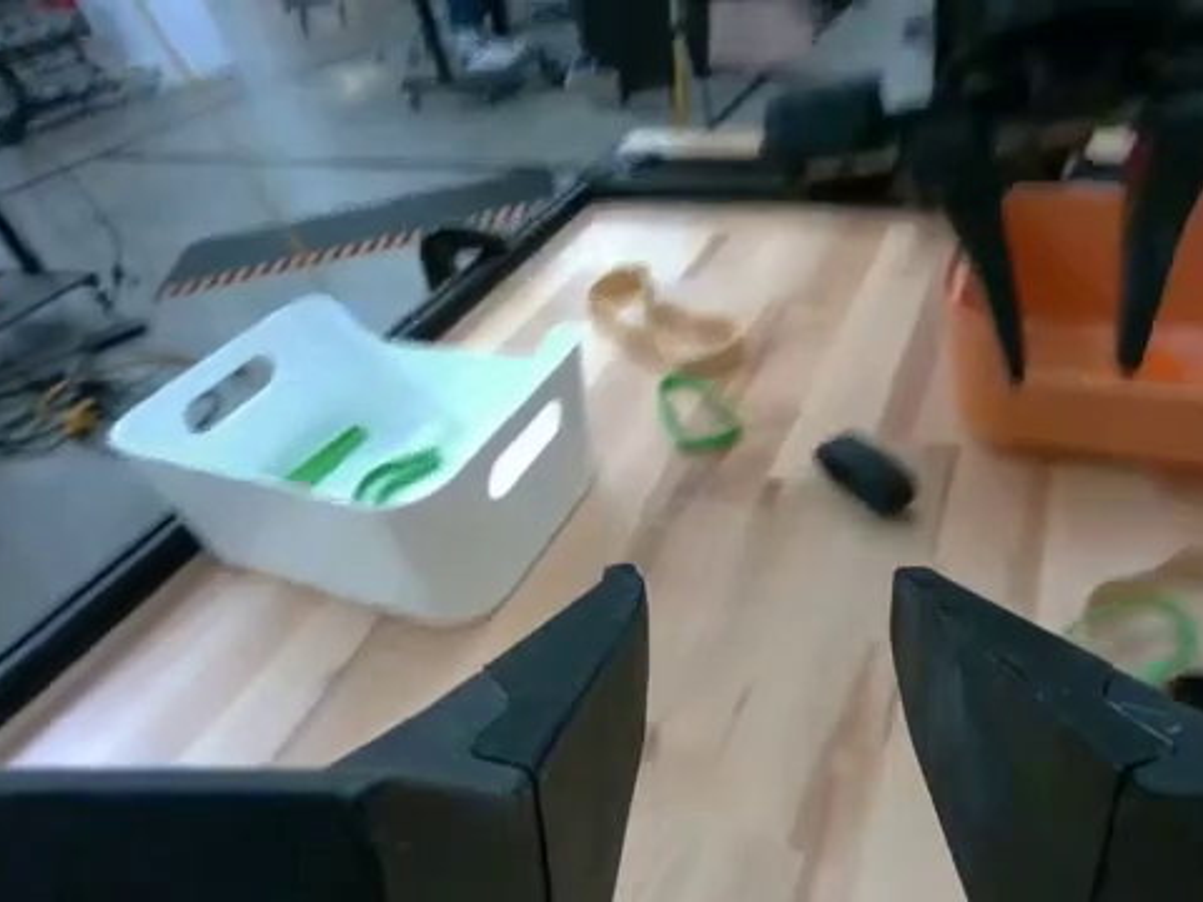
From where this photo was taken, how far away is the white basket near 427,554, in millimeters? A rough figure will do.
Along the camera's viewing axis, the white basket near 427,554 is 323mm out.
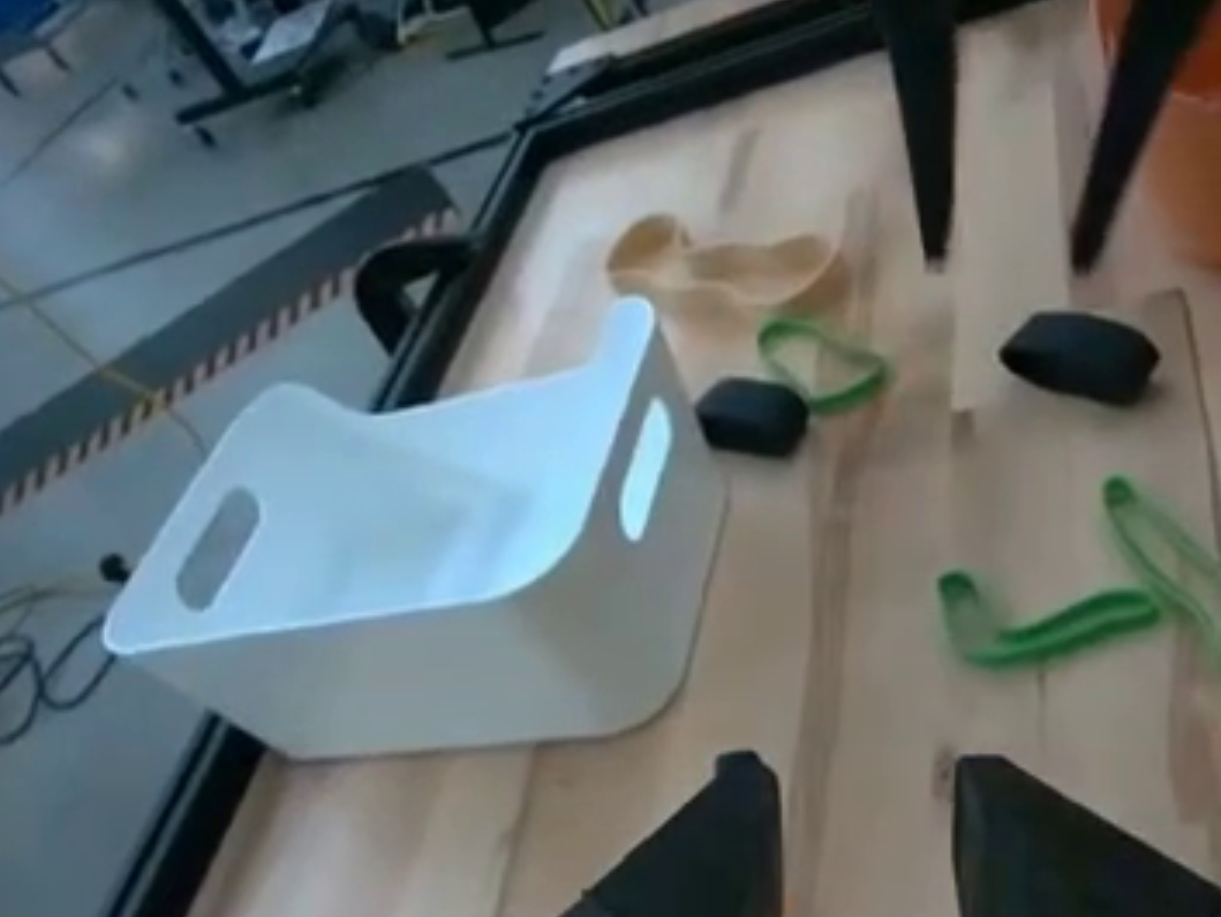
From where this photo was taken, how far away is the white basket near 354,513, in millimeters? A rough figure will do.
Along the camera's viewing axis, the white basket near 354,513 is 479mm out.
